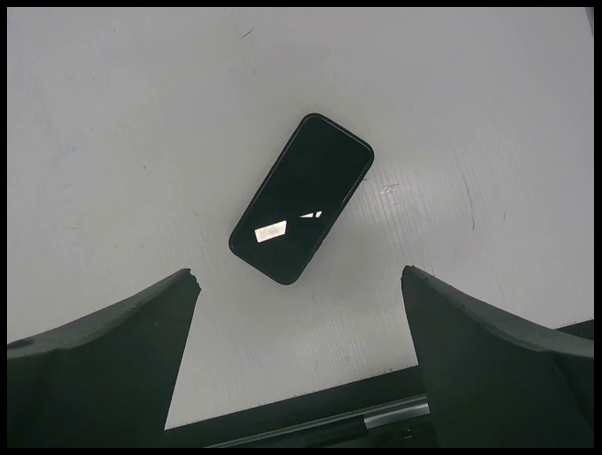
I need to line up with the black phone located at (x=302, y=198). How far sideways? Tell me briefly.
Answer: Looks like 0.2 centimetres to the right.
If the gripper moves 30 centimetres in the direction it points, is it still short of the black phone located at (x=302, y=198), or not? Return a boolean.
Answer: false
